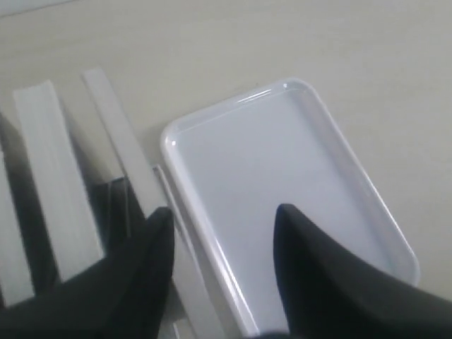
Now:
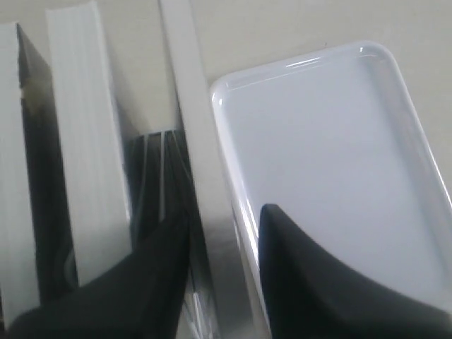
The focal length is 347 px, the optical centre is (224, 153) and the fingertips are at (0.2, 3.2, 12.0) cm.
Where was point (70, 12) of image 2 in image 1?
[32, 90]
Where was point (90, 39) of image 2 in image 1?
[51, 107]
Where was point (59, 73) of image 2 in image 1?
[29, 138]
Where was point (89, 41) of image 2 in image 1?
[50, 109]
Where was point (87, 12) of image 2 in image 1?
[45, 88]
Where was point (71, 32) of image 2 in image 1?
[35, 104]
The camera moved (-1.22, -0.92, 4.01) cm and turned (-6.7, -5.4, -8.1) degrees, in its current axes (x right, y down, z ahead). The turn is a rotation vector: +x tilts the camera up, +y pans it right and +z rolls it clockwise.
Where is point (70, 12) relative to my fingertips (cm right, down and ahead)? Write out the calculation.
In image 1: (32, 90)
Lens distortion: small
With the camera's turn undone = (32, 90) rotated by (6.7, 5.4, 8.1) degrees = (81, 27)
Disparity in y = 27 - 12 = 15 px
Pixels from centre = 27 - 153 = -126 px
Depth = (focal length * move down - pixels from centre * move ahead) / disparity = (347 * (-0.92) - (-126) * 4.01) / 15 = (-319.24 - (-505.26)) / 15 = 186.02 / 15 = 12.4 cm
Right of the camera = (x - centre x) * depth / focal length = (70 - 224) * 12.4 / 347 = -5.5 cm
Down from the camera = (y - centre y) * depth / focal length = (12 - 153) * 12.4 / 347 = -5.0 cm
From the fingertips = (right, down, depth) - fingertips = (-5.5, -5.0, 12.4) - (0.2, 3.2, 12.0) = (-5.7, -8.2, 0.4) cm
Between the fingers? no
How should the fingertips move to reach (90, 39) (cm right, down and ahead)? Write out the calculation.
In image 1: (51, 107)
Lens distortion: small
With the camera's turn undone = (51, 107) rotated by (6.7, 5.4, 8.1) degrees = (97, 46)
Disparity in x = 97 - 90 = 7 px, too small to triangulate
Depth ≈ 12.3 cm
Right of the camera = (x - centre x) * depth / focal length = (90 - 224) * 12.3 / 347 = -4.7 cm
Down from the camera = (y - centre y) * depth / focal length = (39 - 153) * 12.3 / 347 = -4.0 cm
From the fingertips = (right, down, depth) - fingertips = (-4.7, -4.0, 12.3) - (0.2, 3.2, 12.0) = (-4.9, -7.2, 0.3) cm
Between the fingers? no
